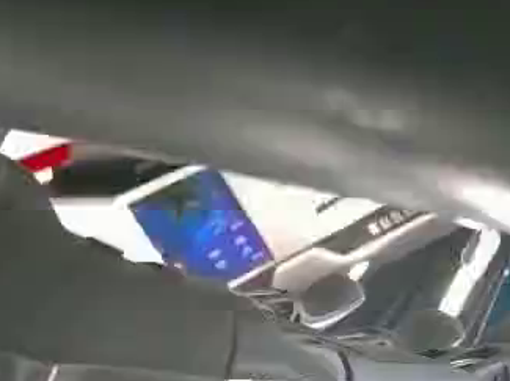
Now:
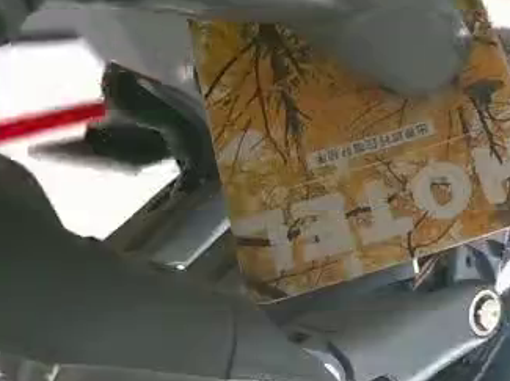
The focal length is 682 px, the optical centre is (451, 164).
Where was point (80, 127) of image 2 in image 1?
[46, 171]
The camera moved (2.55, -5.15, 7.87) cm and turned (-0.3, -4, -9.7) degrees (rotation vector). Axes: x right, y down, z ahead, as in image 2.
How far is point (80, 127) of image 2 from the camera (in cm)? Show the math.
Same point in image 1: (46, 171)
Lens distortion: small
Corrected for the turn = (46, 171) rotated by (0.3, 4, 9.7) degrees = (112, 105)
Shift in x = 112 - 80 = 32 px
Pixels from centre = 112 - 451 = -339 px
Depth = (focal length · move right - pixels from centre · move ahead) / shift = (682 · 2.55 - (-339) · 7.87) / 32 = (1739.1 - (-2667.93)) / 32 = 4407.03 / 32 = 137.7 cm
